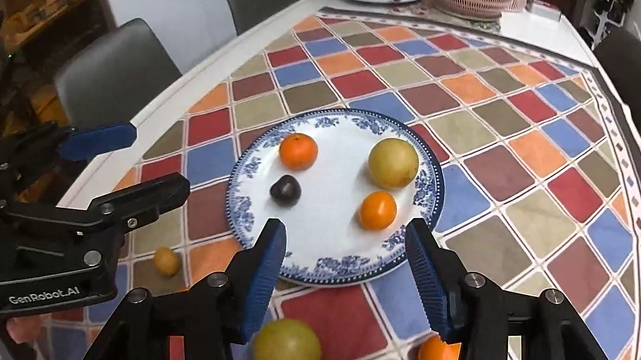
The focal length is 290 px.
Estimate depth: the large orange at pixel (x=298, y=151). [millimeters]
288 millimeters

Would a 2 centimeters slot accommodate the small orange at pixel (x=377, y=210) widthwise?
nope

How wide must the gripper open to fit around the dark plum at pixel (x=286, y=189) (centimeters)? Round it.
3 centimeters

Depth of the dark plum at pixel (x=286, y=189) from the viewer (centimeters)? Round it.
26 centimeters

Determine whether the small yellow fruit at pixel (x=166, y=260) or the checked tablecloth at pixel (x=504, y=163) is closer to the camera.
the small yellow fruit

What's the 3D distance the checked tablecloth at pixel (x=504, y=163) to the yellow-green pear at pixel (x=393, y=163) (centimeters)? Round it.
15 centimeters

